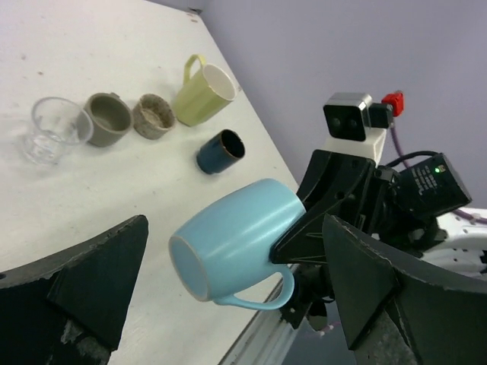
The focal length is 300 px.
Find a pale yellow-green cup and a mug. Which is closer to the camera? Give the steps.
Pale yellow-green cup: at (207, 91), depth ≈ 53.0 cm
Mug: at (221, 249), depth ≈ 21.7 cm
Depths: 21.7 < 53.0
Answer: mug
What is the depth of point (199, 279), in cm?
22.2
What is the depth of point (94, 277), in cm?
9.5
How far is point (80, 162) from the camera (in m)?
0.408
